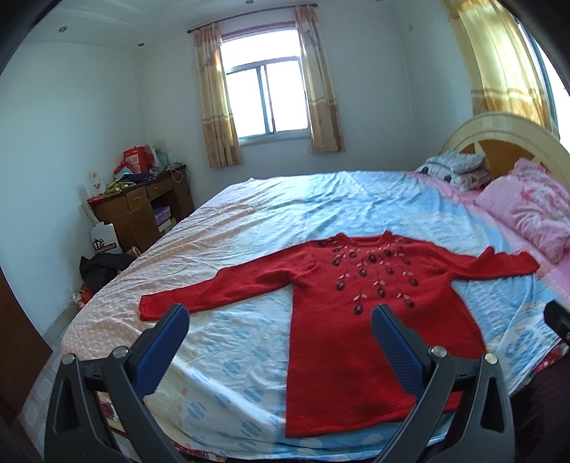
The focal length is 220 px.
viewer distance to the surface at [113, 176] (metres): 1.749
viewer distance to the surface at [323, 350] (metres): 0.299
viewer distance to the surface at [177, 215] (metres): 2.256
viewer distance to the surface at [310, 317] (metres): 0.359
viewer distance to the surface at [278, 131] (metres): 2.152
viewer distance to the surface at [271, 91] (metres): 1.965
